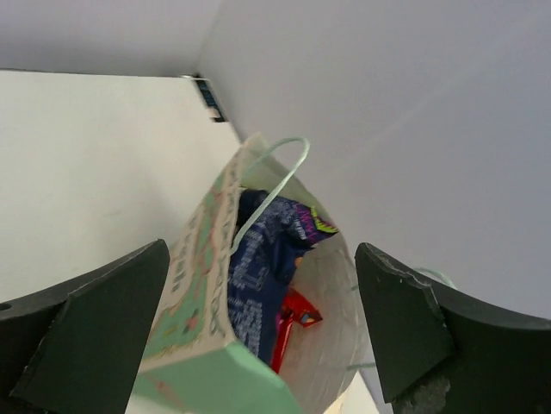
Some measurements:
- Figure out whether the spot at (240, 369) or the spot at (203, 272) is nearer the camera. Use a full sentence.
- Between the spot at (240, 369) and the spot at (203, 272), the nearer to the camera turns out to be the spot at (240, 369).
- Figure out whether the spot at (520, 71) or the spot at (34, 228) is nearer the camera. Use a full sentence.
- Between the spot at (520, 71) and the spot at (34, 228), the nearer to the camera turns out to be the spot at (520, 71).
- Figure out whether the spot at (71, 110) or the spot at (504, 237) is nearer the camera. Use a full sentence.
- Between the spot at (71, 110) and the spot at (504, 237), the nearer to the camera turns out to be the spot at (504, 237).
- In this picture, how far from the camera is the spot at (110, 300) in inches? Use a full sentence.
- Relative to the camera, the spot at (110, 300) sits at a depth of 3.8 inches.
